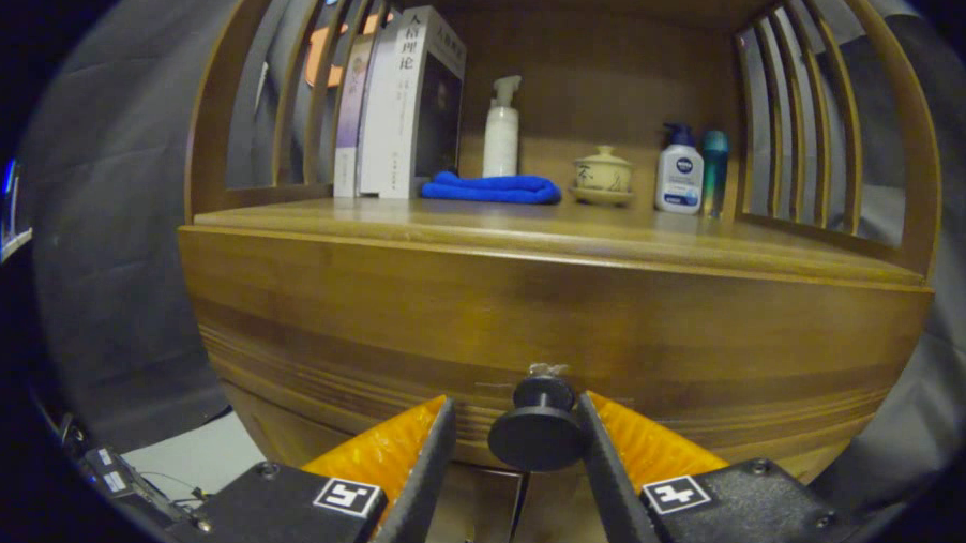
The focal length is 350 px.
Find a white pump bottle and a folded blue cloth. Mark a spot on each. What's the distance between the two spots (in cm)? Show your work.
White pump bottle: at (501, 131), depth: about 42.1 cm
Folded blue cloth: at (492, 187), depth: about 34.6 cm
Offset in the image plane: about 11.0 cm
Depth offset = 42.1 - 34.6 = 7.5 cm
Total distance = sqrt(offset in the image plane^2 + depth offset^2) = sqrt(11.0^2 + 7.5^2) = 13.3 cm
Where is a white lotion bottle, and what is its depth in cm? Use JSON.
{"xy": [679, 176], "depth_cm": 41.2}
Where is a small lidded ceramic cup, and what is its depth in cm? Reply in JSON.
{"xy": [603, 172], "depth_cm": 38.8}
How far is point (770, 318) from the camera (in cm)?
13.2
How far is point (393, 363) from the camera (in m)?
0.162
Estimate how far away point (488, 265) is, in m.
0.143
